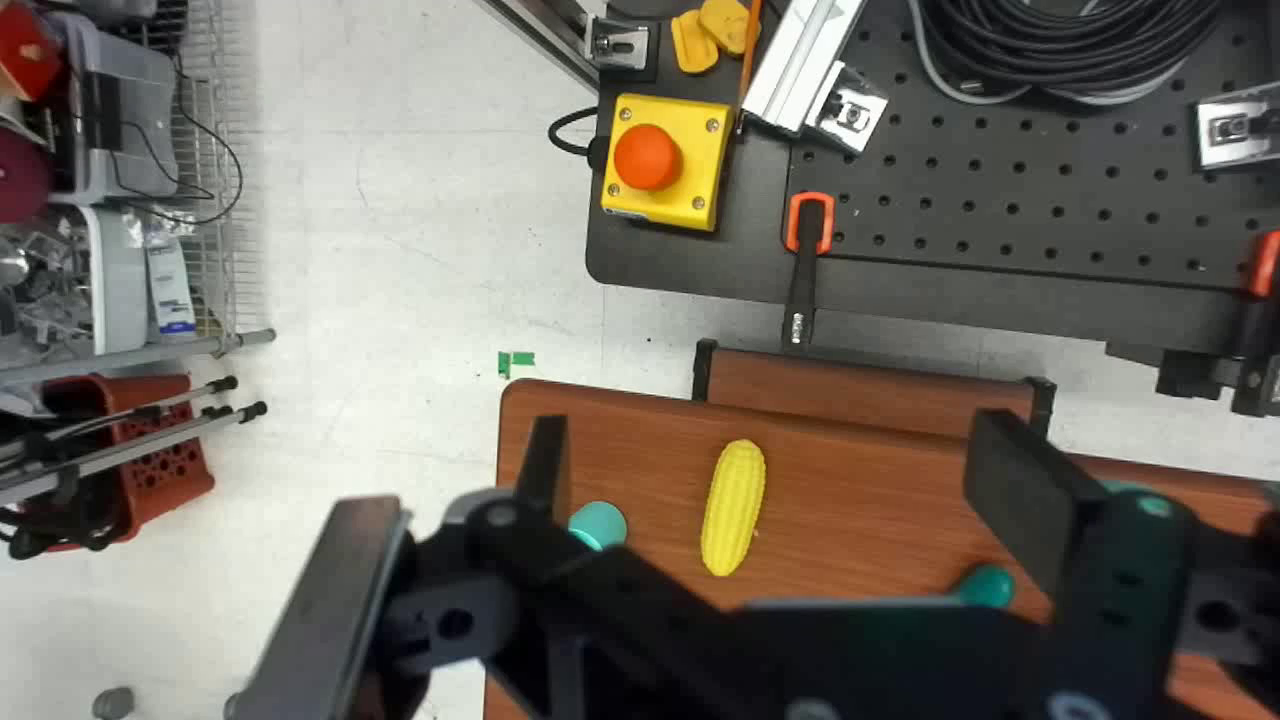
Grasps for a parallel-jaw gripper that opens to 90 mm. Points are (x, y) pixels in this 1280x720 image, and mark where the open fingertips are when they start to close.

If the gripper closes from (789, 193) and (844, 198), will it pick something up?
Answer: No

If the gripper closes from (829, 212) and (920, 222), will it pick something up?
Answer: No

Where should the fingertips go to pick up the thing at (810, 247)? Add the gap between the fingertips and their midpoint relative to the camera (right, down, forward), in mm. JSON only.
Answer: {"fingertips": [[777, 267], [831, 272]], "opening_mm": 37, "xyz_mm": [113, -65, 511]}

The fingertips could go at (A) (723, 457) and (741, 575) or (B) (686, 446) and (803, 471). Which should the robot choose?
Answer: B

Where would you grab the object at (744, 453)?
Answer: [[695, 494], [775, 516]]

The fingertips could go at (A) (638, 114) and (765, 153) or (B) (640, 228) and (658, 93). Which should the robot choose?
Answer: B

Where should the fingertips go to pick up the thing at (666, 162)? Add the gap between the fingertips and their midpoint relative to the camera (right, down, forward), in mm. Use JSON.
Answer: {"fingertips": [[600, 152], [729, 171]], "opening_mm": 90, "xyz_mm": [14, -134, 489]}

